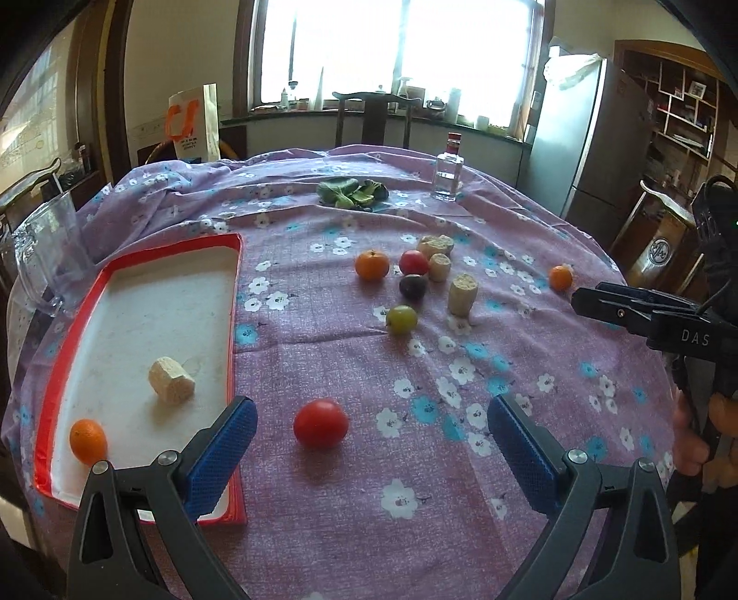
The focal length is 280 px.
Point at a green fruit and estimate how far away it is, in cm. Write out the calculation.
Pixel: (401, 319)
Opposite edges: (386, 322), (417, 318)
Size in pixels = sqrt((417 - 386)**2 + (322 - 318)**2) = 31 px
Real size ~ 2.7 cm
Distance from the camera = focal length * real size / size in pixels = 280 * 2.7 / 31 = 24.4 cm
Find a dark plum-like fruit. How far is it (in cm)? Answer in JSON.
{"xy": [413, 285], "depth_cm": 27.9}
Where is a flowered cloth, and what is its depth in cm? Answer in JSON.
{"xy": [461, 461], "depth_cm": 16.9}
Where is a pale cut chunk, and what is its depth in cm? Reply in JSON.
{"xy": [171, 382], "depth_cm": 16.2}
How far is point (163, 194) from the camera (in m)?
0.353
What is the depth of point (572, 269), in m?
0.345
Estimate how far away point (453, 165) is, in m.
0.478
